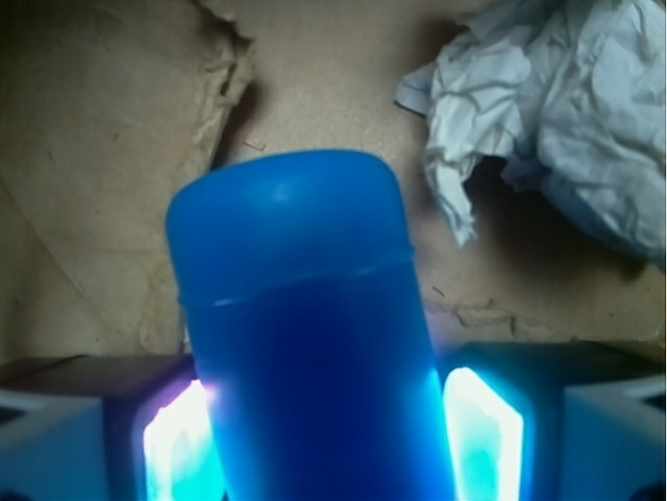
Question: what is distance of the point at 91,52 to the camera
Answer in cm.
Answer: 6cm

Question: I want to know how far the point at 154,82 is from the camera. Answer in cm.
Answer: 6cm

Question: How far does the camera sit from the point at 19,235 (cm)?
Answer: 6cm

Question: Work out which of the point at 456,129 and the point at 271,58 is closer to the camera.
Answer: The point at 456,129

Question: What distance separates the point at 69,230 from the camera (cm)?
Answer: 6cm

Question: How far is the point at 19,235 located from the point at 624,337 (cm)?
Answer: 13cm

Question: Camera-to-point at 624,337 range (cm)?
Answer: 7cm

